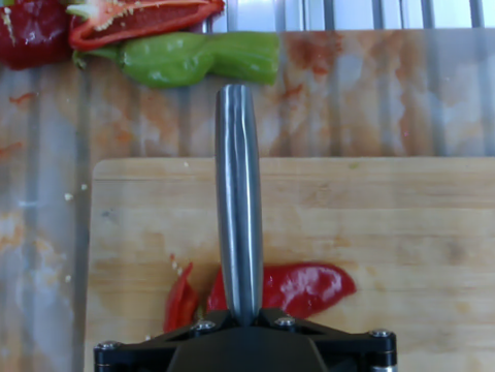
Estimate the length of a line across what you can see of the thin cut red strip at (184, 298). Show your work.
Actual size ≈ 2.2 cm
Edges: (168, 296), (199, 300)
Apparent size = √((199 − 168)² + (300 − 296)²) = 31 px
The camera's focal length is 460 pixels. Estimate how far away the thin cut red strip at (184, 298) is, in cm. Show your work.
Depth = focal length × actual size ÷ apparent size = 460 × 2.2 ÷ 31 = 32.6 cm
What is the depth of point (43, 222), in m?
0.37
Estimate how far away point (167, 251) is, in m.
0.34
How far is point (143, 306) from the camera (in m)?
0.34
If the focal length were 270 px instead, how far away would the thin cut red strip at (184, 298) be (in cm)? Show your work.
Depth = focal length × actual size ÷ apparent size = 270 × 2.2 ÷ 31 = 19.2 cm
